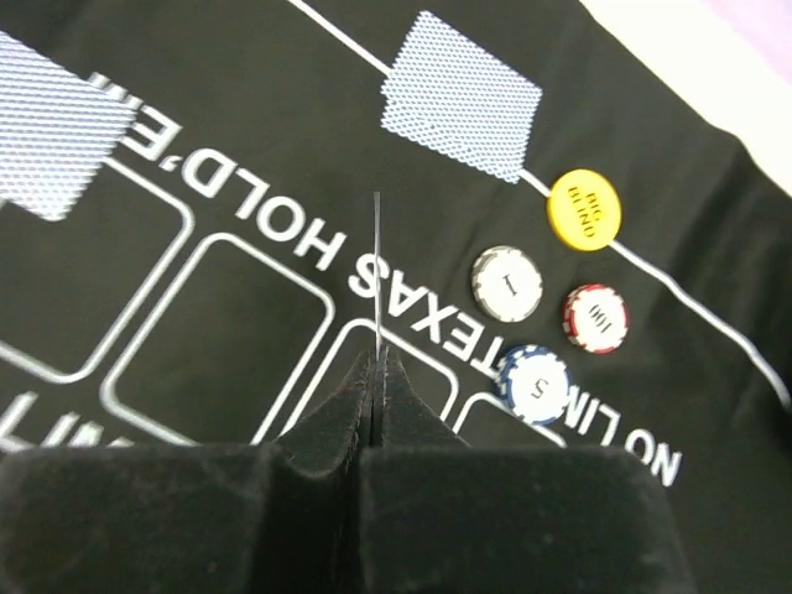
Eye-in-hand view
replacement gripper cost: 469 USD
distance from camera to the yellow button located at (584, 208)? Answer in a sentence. It's about 29.6 centimetres away.
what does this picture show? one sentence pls A wrist camera view of a gripper over a black Texas Hold'em mat with poker chips, a yellow big blind button and patterned cards.
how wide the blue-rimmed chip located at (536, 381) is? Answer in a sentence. It's about 4.6 centimetres across.
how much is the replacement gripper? The replacement gripper costs 469 USD.
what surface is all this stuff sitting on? A black poker mat with white markings
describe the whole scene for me A dark gripper reaches in from the bottom over a black Texas Hold'em mat, which appears upside down. On the right are a yellow big blind button and white, red and blue poker chips marked 1, 100 and 5. Patterned blue-and-white cards lie at the top and on the left.
